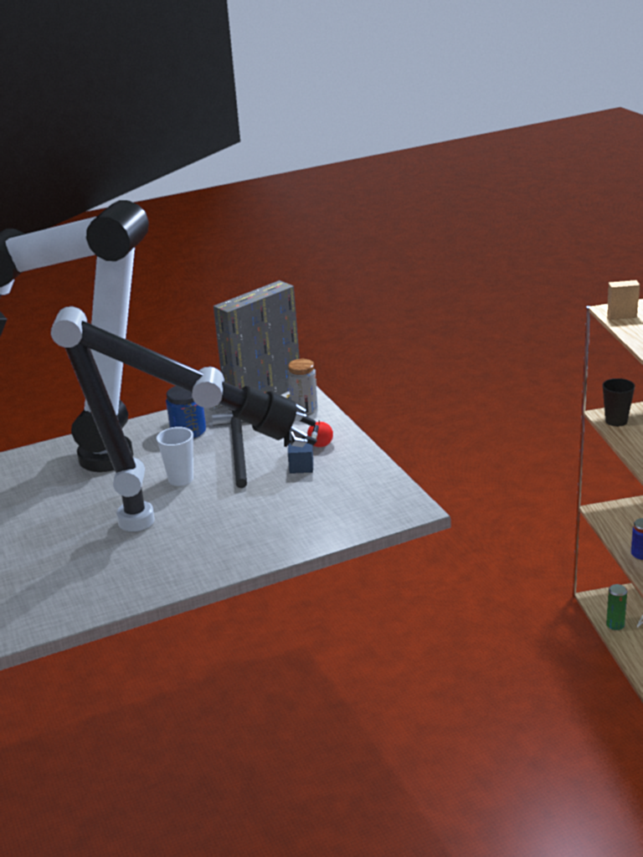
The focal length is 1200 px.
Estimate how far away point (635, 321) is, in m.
3.109
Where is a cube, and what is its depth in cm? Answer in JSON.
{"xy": [300, 459], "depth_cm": 262.9}
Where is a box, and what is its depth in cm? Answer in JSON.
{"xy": [258, 337], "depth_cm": 286.0}
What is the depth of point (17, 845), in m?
2.958
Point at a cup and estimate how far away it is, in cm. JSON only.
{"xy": [177, 454], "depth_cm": 258.3}
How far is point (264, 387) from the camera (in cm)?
292.8
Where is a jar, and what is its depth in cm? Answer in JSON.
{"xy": [185, 411], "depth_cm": 276.5}
